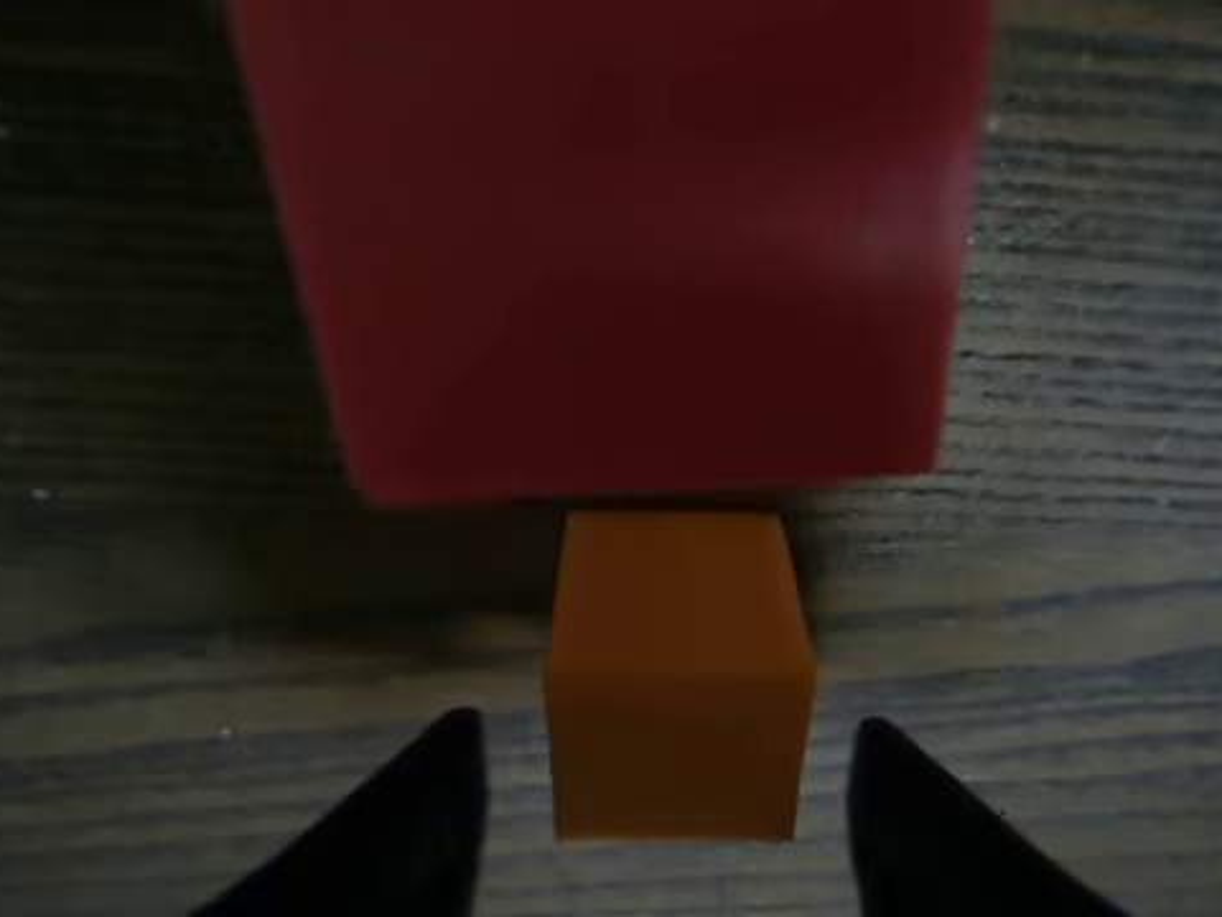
1. How wide must the gripper open to fit around the small orange cube at pixel column 675, row 676?
2.5 cm
2. Estimate depth: the big red cube at pixel column 622, row 230.
6.2 cm
